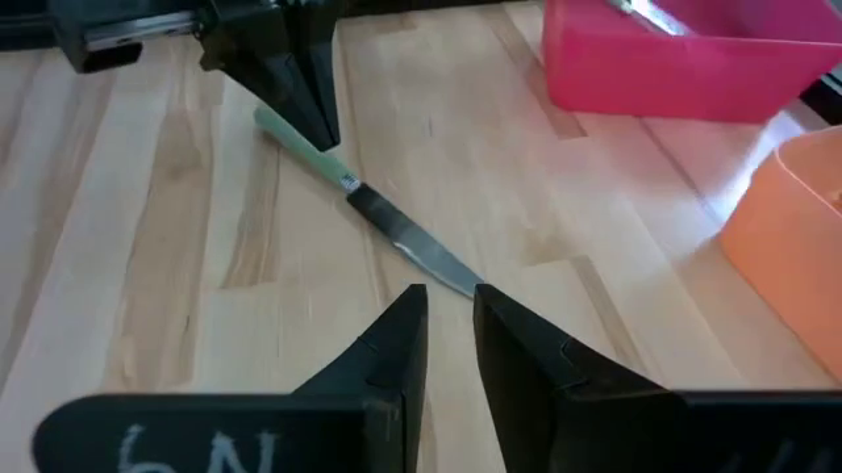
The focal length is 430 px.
Work out how far the gripper fingertips are from the knife at (425, 251).
Options: 3.8 cm | 7.3 cm | 13.8 cm
-> 13.8 cm
